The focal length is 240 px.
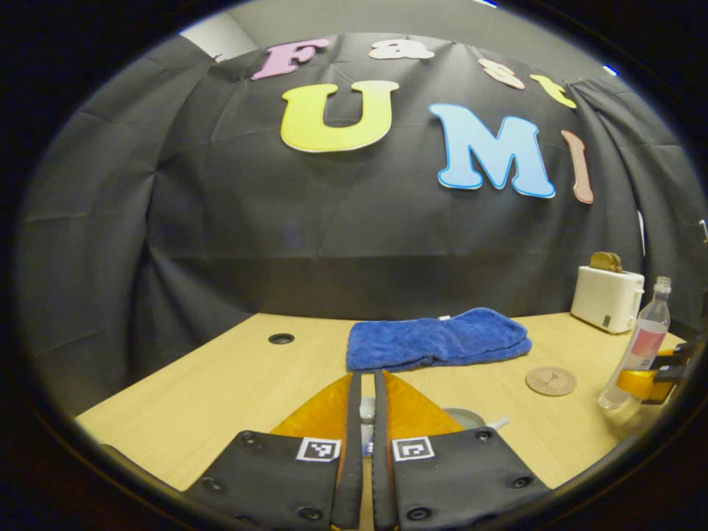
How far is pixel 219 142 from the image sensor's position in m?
0.559

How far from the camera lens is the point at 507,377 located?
0.284m

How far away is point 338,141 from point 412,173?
220 millimetres

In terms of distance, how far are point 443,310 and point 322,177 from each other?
20.05 inches

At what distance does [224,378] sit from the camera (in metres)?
0.296

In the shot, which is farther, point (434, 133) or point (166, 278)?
point (166, 278)

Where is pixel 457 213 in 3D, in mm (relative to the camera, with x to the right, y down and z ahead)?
(266, -154, 554)

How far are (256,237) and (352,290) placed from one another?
0.303m

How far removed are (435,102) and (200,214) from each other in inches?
31.90

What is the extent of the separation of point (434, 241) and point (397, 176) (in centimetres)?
21.1

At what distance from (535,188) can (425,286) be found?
0.467 metres

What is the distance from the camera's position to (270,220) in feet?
1.916

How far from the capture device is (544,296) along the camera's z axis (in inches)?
21.12

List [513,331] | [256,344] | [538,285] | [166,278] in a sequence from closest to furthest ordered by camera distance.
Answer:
1. [513,331]
2. [256,344]
3. [538,285]
4. [166,278]

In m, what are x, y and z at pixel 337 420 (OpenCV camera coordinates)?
(-0.008, 0.076, 0.082)

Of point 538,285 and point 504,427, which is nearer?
point 504,427

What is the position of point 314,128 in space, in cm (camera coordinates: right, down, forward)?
(-11.4, -43.2, 54.8)

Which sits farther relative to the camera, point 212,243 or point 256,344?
point 212,243

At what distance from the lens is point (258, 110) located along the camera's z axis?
1.824 ft

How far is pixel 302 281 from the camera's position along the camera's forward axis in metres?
0.609

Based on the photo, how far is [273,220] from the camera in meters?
0.584

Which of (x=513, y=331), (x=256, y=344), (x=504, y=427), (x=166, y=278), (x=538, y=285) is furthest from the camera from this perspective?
(x=166, y=278)

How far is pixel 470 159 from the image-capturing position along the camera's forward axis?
1.744 feet
